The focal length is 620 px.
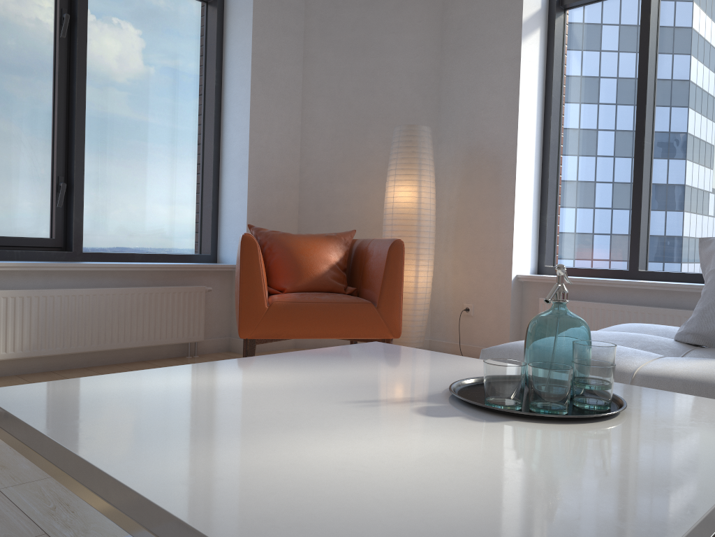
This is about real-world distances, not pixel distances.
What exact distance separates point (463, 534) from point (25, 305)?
3196 mm

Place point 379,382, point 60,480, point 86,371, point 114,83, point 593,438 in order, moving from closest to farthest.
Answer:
1. point 60,480
2. point 593,438
3. point 379,382
4. point 86,371
5. point 114,83

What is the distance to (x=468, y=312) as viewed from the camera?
14.1ft

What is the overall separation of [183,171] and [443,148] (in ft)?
6.04

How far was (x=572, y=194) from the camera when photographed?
426 centimetres

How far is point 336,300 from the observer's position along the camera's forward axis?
328 cm

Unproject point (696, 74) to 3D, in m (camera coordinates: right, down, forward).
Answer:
(2.04, -1.17, 3.73)

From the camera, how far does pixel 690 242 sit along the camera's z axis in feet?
12.3

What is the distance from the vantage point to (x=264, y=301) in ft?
10.3

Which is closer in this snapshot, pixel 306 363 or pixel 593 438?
pixel 593 438

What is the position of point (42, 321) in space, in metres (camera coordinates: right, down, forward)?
(-1.68, 0.28, 3.30)

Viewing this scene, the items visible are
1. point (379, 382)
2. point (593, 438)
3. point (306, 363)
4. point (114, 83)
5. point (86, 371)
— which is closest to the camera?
point (593, 438)

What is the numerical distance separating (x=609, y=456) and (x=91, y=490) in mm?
695

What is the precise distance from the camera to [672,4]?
3821 millimetres

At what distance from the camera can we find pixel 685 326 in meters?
2.27

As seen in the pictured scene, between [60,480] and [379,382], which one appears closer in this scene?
[60,480]

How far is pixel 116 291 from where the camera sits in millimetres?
3578

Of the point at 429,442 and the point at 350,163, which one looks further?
the point at 350,163

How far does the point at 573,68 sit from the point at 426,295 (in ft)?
6.17

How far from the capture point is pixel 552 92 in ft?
13.9

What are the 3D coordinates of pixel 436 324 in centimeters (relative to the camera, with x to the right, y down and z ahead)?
(57, 40, 449)

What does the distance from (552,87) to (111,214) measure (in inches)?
120

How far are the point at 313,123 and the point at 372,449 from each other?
12.6 ft
